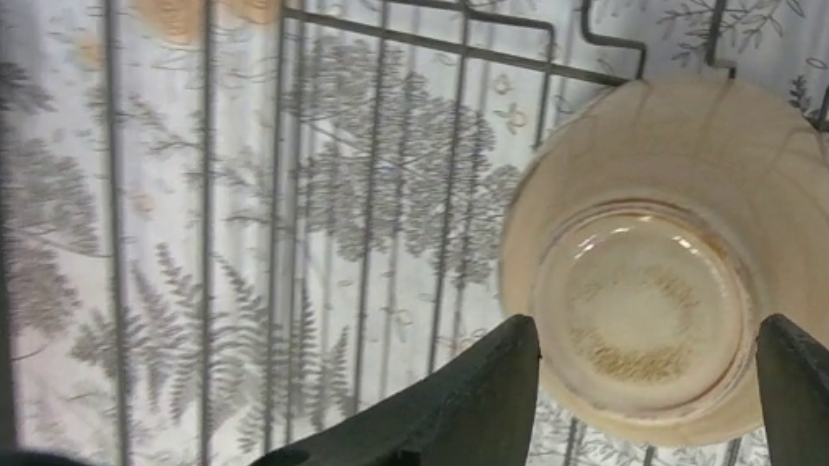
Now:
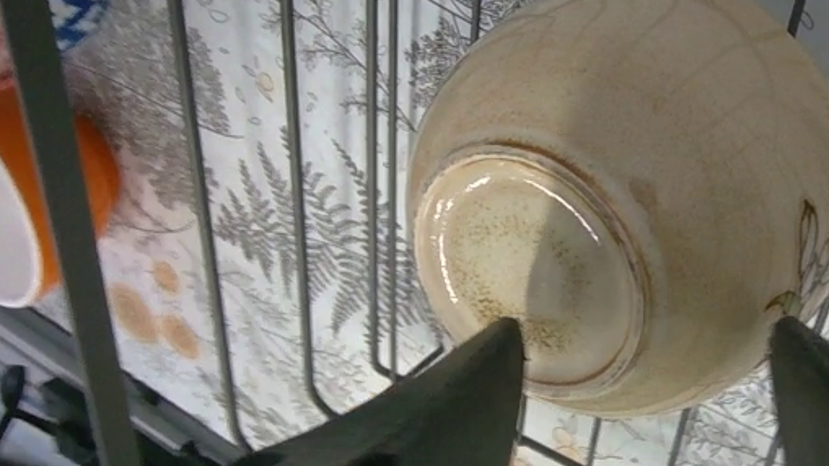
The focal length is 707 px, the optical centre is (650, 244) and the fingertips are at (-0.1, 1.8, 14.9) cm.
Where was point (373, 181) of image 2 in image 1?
[256, 288]
